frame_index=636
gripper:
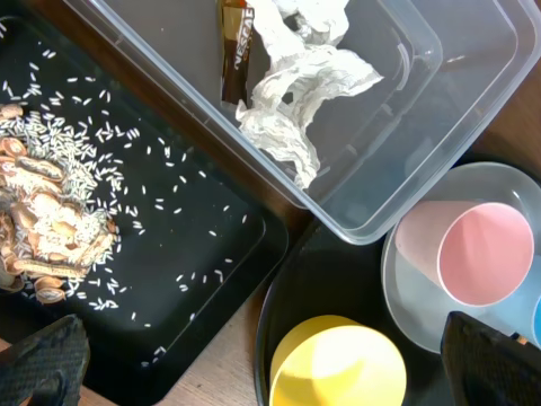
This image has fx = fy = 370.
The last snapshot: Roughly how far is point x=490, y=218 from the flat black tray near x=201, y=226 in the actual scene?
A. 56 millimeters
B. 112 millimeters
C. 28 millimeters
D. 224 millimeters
D.
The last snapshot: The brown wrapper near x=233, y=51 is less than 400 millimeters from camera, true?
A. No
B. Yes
B.
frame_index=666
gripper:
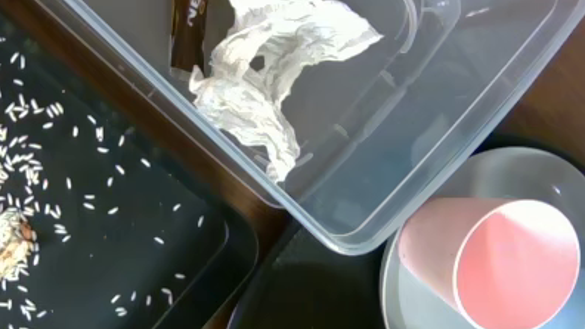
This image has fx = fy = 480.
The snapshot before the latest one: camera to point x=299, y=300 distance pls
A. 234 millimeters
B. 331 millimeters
B.
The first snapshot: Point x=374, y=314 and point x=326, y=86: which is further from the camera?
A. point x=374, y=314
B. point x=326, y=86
A.
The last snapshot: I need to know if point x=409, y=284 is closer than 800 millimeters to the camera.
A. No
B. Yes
B.
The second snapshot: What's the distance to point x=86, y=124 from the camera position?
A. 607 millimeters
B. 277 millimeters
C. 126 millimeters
B.
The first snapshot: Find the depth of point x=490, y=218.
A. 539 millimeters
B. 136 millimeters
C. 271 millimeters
C.
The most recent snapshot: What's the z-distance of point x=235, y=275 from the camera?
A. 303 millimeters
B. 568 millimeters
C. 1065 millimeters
A.
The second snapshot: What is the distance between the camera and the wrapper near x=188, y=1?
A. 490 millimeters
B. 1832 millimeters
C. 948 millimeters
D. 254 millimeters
D.
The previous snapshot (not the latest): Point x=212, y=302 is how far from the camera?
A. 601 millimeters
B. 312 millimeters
B.
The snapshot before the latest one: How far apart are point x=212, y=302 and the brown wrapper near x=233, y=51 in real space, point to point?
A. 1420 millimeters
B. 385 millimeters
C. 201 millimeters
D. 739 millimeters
C.
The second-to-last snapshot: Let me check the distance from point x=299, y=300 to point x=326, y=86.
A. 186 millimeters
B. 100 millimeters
A.
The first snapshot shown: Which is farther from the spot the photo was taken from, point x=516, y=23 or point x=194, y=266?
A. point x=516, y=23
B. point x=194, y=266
B.
